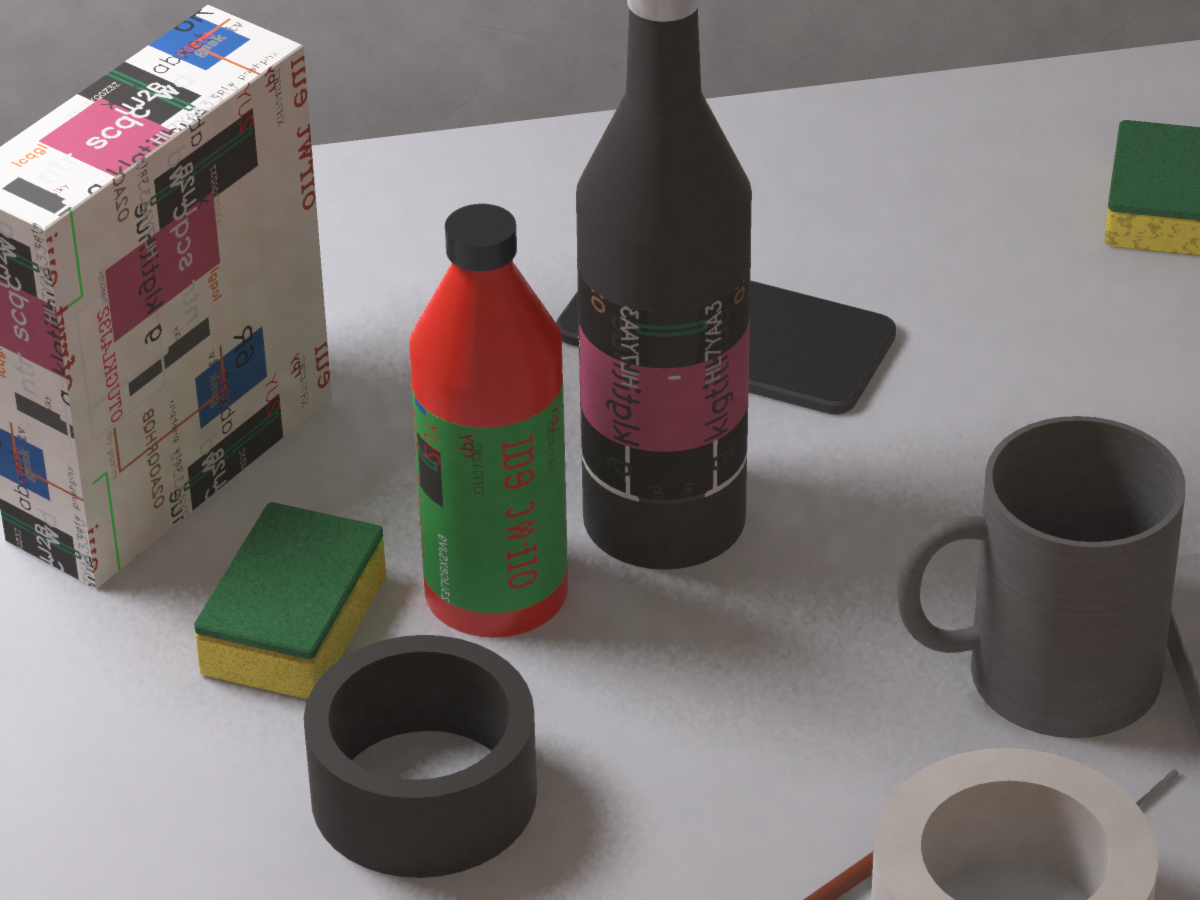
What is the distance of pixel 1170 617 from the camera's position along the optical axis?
1.580 m

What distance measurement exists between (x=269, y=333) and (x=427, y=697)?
0.216 m

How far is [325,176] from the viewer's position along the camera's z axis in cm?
186.9

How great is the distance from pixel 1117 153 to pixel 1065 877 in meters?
0.479

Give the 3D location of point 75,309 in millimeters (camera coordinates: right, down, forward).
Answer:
(-225, -60, 1534)

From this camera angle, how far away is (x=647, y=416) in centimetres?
157.6

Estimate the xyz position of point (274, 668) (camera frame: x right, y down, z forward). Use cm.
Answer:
(-14.3, 9.6, 156.5)

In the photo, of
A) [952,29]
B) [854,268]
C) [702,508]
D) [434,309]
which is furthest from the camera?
[952,29]

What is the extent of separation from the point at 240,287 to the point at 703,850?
34.4 centimetres

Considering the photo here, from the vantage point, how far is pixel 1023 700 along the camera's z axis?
1.544 m

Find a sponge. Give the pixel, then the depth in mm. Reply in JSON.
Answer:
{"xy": [290, 599], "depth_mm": 1576}

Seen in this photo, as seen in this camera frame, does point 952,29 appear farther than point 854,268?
Yes

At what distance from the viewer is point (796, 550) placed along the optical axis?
5.392ft

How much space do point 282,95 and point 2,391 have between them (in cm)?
18.1

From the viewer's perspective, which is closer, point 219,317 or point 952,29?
point 219,317

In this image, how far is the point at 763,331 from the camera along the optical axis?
175.3cm

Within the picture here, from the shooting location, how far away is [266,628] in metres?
1.562

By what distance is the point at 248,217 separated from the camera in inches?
63.53
